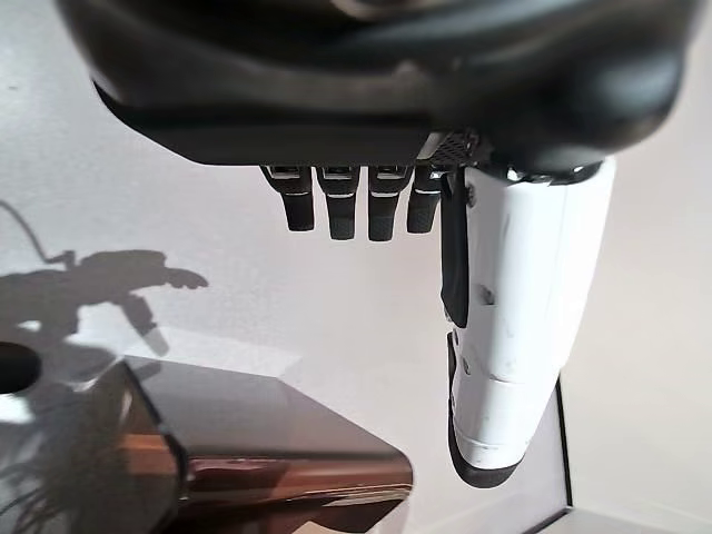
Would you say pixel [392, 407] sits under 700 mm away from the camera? no
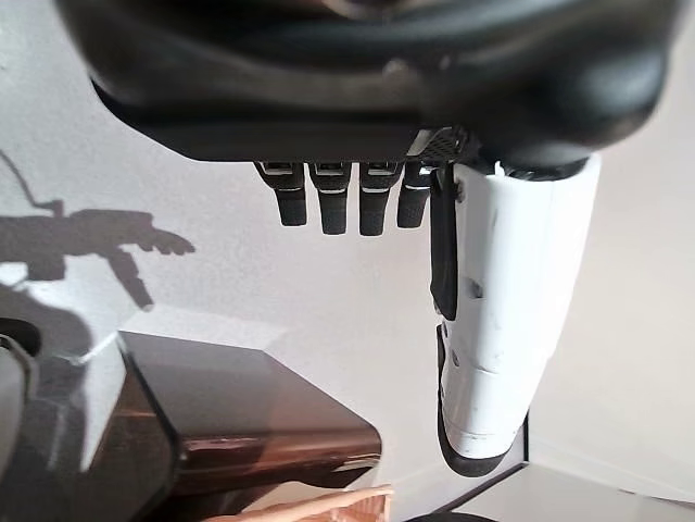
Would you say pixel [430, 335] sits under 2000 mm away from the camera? yes
